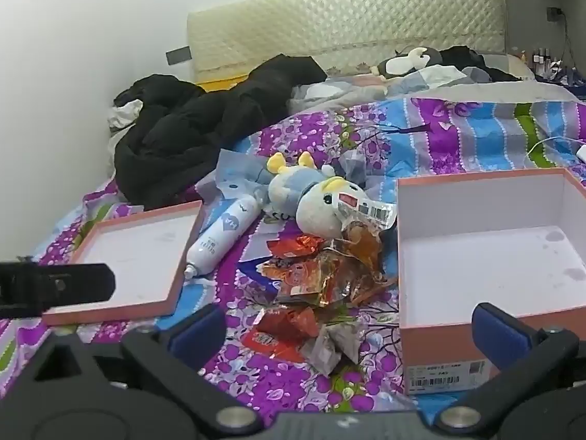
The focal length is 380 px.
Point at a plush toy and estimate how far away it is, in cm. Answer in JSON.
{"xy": [302, 190], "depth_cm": 71.4}
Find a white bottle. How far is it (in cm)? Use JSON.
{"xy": [210, 248], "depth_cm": 67.1}
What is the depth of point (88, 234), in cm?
79.7
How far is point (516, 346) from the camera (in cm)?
9.7
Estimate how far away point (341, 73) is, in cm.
203.9
